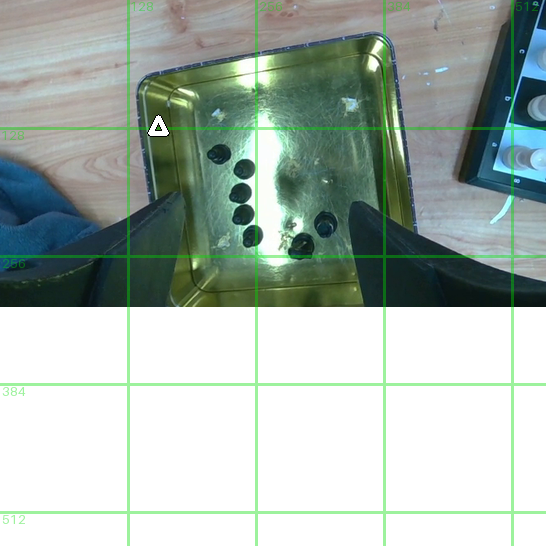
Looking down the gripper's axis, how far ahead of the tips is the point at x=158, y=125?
108 millimetres
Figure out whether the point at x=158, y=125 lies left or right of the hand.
left
